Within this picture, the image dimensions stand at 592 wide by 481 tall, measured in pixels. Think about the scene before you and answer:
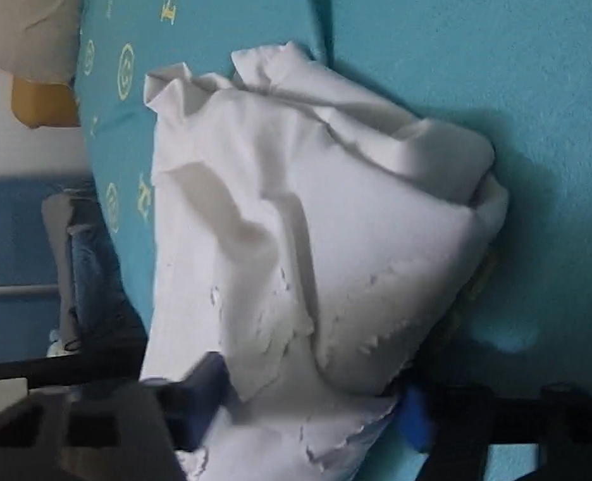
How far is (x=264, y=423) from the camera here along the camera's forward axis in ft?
0.42

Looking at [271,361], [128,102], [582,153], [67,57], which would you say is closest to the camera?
[582,153]

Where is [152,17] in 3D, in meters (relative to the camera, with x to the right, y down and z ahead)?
(-0.150, -0.233, 0.437)

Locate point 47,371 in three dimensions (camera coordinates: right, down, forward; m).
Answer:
(-0.504, 0.260, 0.830)

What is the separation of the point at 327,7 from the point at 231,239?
117 mm

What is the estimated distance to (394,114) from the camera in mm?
145

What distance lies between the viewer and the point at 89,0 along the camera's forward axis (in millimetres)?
840

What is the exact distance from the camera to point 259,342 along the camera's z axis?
0.416ft

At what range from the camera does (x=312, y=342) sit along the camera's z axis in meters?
0.12

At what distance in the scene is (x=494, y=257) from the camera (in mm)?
127

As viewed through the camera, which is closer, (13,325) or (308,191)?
(308,191)

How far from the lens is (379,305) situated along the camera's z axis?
112 millimetres

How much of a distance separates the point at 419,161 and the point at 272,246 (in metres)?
0.05

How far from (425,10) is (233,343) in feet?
0.41

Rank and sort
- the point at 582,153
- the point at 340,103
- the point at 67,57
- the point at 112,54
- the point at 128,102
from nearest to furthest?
the point at 582,153, the point at 340,103, the point at 128,102, the point at 112,54, the point at 67,57

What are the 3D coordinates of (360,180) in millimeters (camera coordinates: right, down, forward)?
(16, -15, 114)

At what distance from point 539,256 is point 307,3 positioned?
0.15m

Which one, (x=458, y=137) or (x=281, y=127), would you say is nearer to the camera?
(x=458, y=137)

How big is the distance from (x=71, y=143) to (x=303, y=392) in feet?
4.51

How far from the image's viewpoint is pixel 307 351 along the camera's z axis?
0.12 metres

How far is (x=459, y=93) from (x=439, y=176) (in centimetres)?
4.3

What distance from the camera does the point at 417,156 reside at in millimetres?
108

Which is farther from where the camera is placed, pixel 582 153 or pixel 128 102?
pixel 128 102
